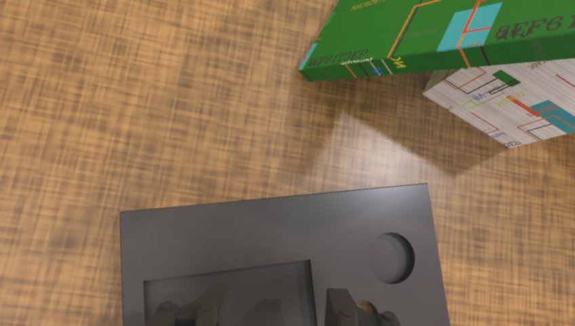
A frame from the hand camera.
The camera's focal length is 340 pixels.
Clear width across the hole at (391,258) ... 29 mm
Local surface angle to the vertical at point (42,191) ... 90°
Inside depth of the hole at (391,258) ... 5 mm
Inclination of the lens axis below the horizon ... 77°
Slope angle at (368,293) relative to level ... 0°
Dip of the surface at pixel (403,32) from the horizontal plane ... 58°
